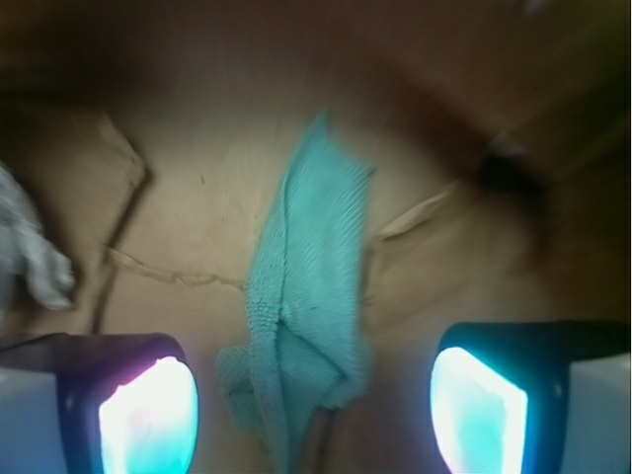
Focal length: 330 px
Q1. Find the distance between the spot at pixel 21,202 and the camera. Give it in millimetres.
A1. Close to 106 mm.

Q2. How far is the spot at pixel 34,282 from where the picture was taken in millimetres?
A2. About 108 mm from the camera.

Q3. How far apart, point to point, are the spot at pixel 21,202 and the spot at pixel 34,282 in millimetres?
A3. It's about 28 mm.

